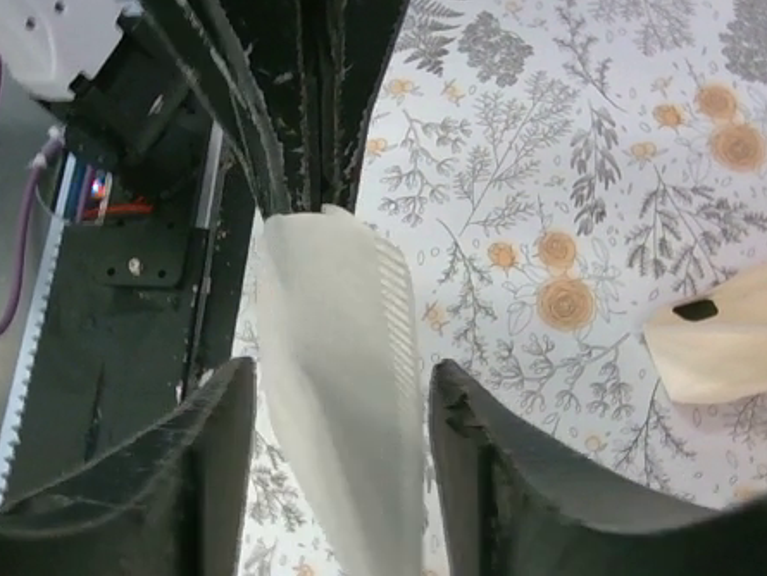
Give the straight-line distance between the filter near (335, 347) and the tool tip. (in centimetres)
Answer: approximately 1.7 cm
